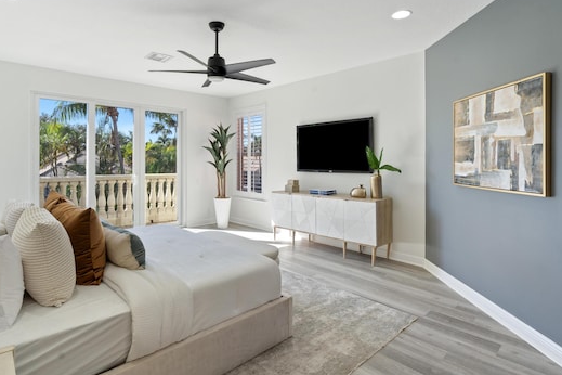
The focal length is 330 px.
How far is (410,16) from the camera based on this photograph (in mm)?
3045

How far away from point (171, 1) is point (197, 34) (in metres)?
0.66

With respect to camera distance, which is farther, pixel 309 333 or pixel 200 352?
pixel 309 333

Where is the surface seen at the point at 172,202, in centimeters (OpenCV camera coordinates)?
(-203, 27, 606)

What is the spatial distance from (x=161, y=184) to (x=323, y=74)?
3359 millimetres

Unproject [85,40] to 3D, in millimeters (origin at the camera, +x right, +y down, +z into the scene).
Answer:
(-2102, -1572, 3348)

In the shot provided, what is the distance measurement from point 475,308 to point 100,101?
538 centimetres

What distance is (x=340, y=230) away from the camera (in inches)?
171

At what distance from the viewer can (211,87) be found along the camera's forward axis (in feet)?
18.7

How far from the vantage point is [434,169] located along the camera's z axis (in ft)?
12.6

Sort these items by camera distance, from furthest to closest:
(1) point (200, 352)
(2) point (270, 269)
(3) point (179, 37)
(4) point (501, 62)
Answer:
(3) point (179, 37)
(4) point (501, 62)
(2) point (270, 269)
(1) point (200, 352)

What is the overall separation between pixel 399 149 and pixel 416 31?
4.61 ft

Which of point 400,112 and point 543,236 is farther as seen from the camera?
point 400,112

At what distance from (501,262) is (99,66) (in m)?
5.01

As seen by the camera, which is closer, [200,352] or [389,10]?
[200,352]

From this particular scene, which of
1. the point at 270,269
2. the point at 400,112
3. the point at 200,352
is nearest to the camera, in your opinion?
the point at 200,352

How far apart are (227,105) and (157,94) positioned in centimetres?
149

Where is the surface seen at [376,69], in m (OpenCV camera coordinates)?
(1.24, -1.55, 4.41)

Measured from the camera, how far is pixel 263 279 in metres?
2.26

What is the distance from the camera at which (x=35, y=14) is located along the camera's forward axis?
2.73m

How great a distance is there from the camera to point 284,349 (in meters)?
2.31

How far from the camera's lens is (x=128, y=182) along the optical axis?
533 cm

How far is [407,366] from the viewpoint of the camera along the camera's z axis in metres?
2.20
